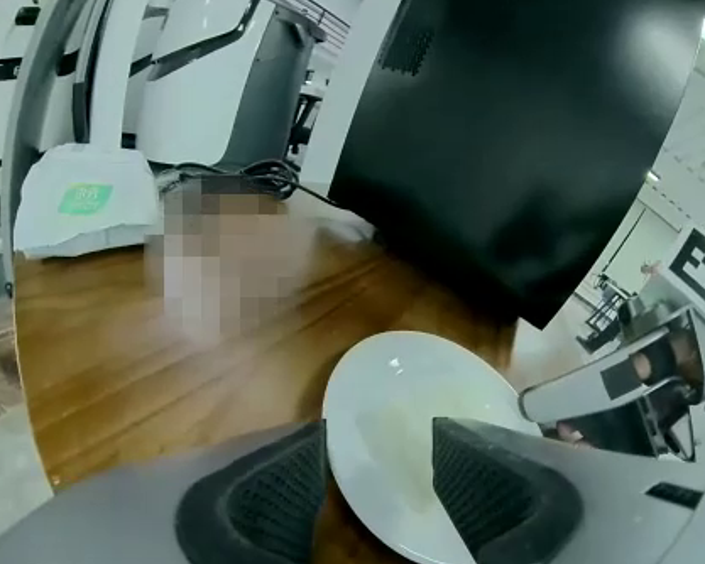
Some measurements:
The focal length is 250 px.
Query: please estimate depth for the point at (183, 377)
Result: Approximately 5.0 inches.
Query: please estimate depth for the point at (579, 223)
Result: Approximately 9.1 inches.
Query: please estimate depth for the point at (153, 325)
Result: Approximately 5.7 inches.
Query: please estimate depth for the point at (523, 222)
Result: Approximately 10.6 inches.
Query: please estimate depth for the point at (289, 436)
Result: Approximately 3.1 inches.
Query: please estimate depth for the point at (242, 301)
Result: Approximately 7.6 inches.
